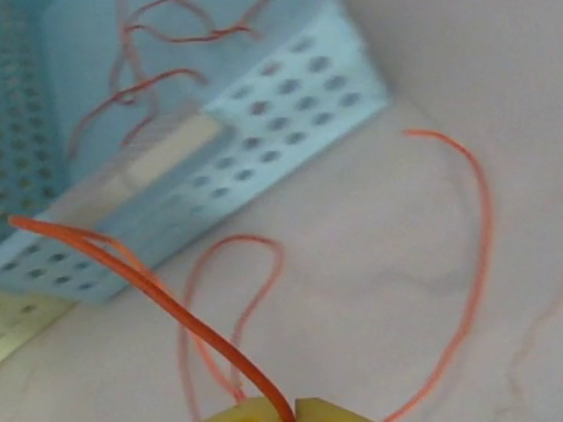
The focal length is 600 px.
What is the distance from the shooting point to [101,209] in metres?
0.246

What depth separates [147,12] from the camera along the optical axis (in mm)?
393

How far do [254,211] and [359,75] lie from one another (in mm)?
87

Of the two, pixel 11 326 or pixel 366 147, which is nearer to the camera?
pixel 366 147

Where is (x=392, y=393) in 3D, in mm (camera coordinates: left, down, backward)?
(-43, 70, -230)

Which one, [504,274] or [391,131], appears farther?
[391,131]

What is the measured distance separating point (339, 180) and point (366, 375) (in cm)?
8.9

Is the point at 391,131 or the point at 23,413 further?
the point at 23,413

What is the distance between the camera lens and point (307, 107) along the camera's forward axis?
251 mm

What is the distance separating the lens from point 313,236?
273 mm

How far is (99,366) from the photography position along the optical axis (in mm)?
315

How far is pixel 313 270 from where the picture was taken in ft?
0.876

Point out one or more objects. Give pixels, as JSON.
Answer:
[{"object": "orange cable", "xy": [159, 288]}]

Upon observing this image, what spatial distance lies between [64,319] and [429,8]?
0.840ft

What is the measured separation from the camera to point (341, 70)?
240 millimetres

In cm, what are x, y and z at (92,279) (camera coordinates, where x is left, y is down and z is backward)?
(9.5, 3.5, -30.1)

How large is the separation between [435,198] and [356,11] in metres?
0.115

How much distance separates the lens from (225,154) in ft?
0.839
